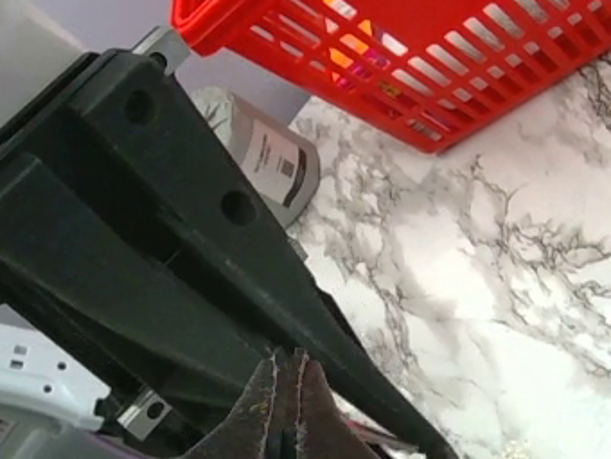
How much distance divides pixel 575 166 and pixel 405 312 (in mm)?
163

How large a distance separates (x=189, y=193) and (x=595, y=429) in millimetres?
330

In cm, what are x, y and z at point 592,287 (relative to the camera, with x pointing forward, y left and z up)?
(44.1, -18.2, -3.7)

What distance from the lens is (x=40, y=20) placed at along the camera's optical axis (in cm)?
17.7

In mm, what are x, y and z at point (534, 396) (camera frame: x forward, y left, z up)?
(436, -145, -106)

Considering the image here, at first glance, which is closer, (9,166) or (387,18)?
(9,166)

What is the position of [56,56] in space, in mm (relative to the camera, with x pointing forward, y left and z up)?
(178, 61, 42)

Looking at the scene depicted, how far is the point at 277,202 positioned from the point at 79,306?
50.3 cm

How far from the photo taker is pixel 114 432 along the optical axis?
1.661ft

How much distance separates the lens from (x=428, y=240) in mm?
556

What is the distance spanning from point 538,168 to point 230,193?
1.260ft

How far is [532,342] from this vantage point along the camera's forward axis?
45.3cm

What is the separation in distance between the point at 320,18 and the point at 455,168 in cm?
17.9

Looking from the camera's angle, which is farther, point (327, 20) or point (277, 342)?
point (327, 20)

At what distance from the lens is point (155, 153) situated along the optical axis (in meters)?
0.17

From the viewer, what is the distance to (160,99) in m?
0.17

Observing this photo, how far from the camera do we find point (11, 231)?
0.15 m

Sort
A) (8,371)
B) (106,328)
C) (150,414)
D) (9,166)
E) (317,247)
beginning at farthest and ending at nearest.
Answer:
(317,247)
(8,371)
(150,414)
(106,328)
(9,166)

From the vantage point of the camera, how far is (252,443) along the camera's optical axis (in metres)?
0.09

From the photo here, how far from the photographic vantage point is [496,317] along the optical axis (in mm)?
480

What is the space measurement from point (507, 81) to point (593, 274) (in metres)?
0.16

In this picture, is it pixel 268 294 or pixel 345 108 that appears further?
pixel 345 108

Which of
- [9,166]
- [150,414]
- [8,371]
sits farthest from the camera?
[8,371]
